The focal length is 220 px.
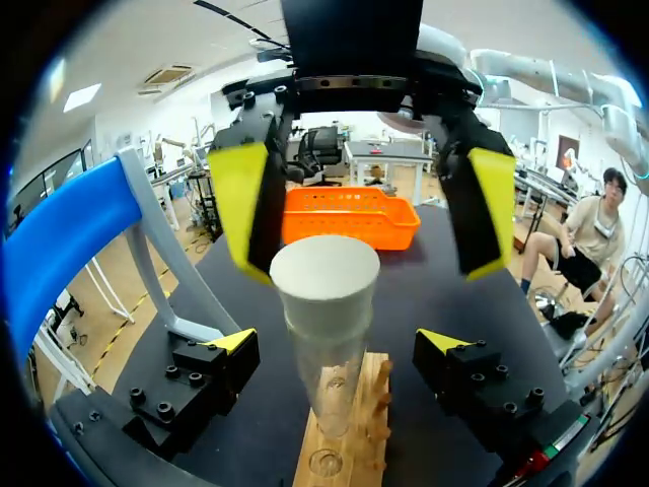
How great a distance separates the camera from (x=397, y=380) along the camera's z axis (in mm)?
215

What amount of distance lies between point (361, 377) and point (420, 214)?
0.496 metres

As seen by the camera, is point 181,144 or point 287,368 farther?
point 181,144

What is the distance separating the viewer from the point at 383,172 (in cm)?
360.7

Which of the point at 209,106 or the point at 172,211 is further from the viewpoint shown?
the point at 209,106

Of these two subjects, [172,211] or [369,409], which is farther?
[172,211]

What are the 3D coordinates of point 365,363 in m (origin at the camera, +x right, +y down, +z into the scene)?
(0.036, 0.127, 0.225)

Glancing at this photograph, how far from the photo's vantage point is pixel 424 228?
1.682 feet

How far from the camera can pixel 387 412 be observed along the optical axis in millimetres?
183

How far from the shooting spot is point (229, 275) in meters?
0.383

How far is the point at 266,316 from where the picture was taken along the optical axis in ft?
0.997

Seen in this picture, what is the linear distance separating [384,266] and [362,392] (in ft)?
0.805

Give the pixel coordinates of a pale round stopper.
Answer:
(325,274)

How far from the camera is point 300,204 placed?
52.4cm

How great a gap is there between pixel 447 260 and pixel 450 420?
0.317 meters

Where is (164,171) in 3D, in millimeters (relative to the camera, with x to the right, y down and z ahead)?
(-3870, -1866, 3496)

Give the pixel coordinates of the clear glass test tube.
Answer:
(331, 374)

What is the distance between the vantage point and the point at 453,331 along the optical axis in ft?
0.867

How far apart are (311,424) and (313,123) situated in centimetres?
527.9
